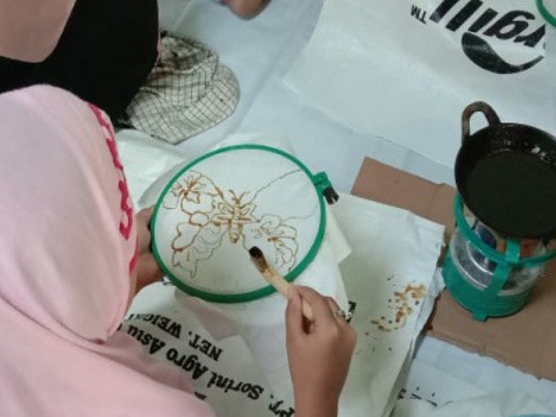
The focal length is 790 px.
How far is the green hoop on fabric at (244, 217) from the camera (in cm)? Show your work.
Edge pixels: (150, 222), (326, 222)
True span ~ 19.4 cm
Apparent span = 326 - 150 = 176 px
Distance from the camera = focal length * true span / apparent span = 790 * 19.4 / 176 = 87.1 cm
